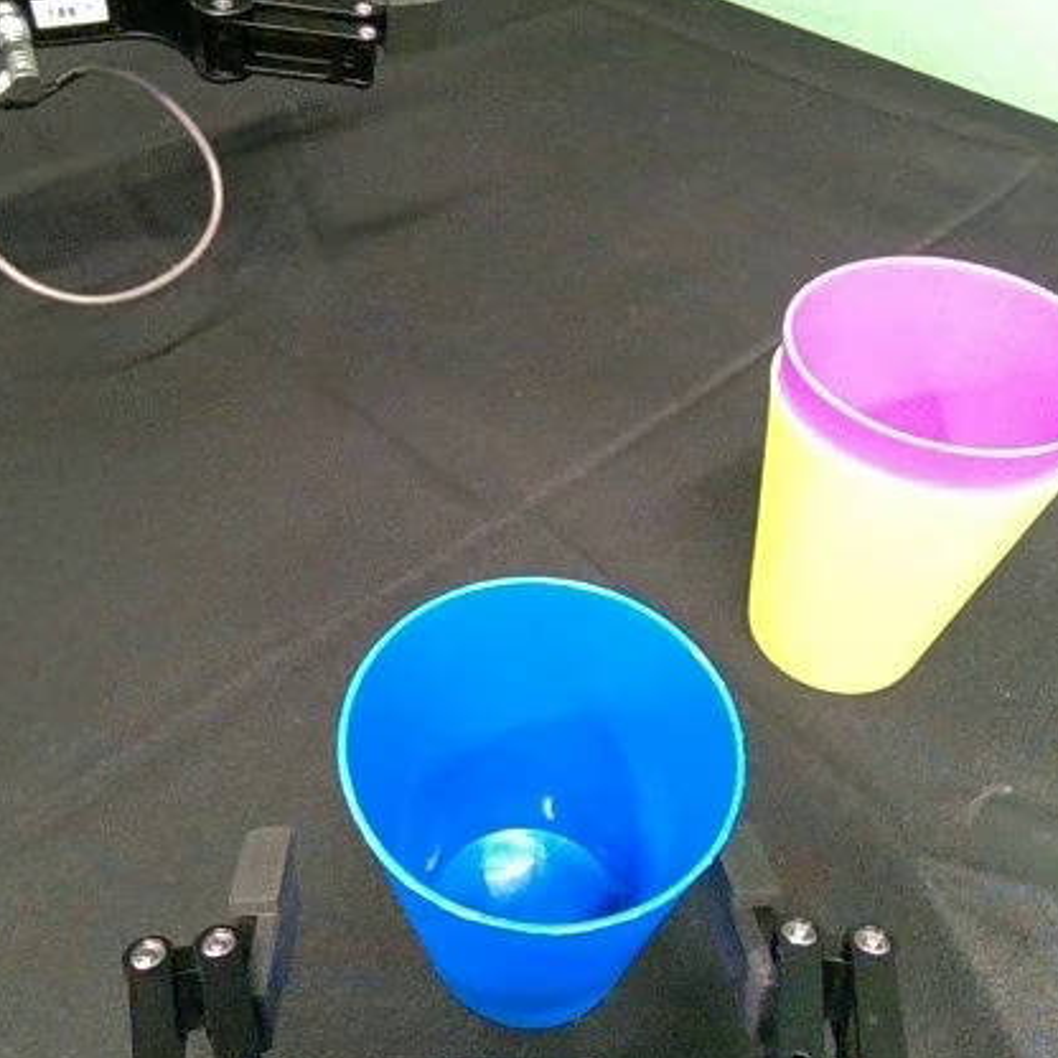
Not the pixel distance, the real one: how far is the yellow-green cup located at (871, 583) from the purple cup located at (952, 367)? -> about 5.6 centimetres
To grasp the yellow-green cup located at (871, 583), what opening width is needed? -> about 6.3 centimetres
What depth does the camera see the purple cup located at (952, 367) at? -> about 22.8 centimetres
